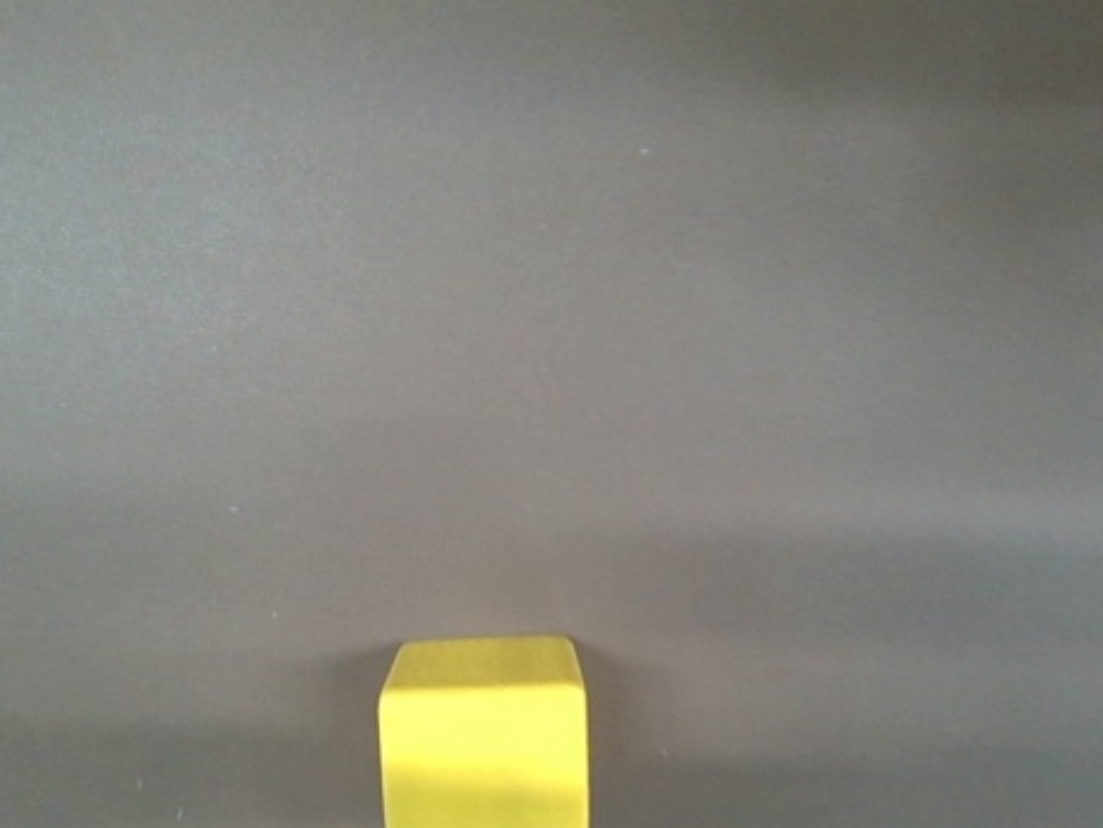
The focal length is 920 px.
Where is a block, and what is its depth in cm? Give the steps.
Position in the image: (485, 788)
Opposite edges: (381, 762), (589, 757)
Size in the image = √((589 − 381)² + (762 − 757)²) = 208 px
Real size ≈ 4.9 cm
Distance = focal length × real size / size in the image = 920 × 4.9 / 208 = 21.7 cm
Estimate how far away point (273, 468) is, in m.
0.254
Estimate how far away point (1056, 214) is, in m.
0.246
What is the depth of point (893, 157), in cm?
24.2
